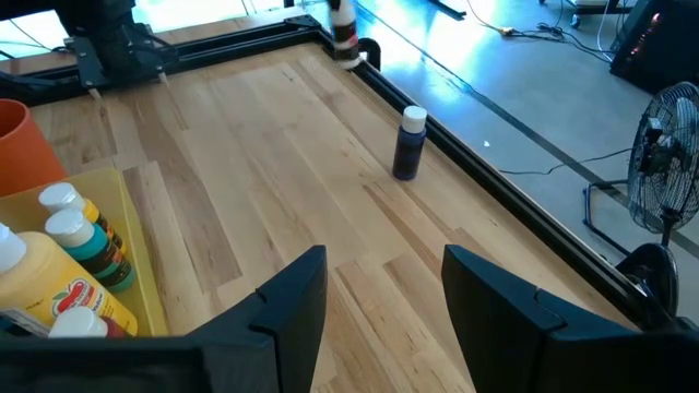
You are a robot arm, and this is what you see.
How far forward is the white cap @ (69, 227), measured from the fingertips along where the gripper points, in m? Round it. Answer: 0.16 meters
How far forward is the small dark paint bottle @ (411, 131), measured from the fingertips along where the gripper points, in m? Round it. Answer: 0.32 meters
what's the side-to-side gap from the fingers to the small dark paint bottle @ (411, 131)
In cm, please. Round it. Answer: right by 5 centimeters
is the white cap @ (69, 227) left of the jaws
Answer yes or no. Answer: yes
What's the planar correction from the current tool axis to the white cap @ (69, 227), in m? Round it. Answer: left by 0.25 meters and down by 0.07 meters
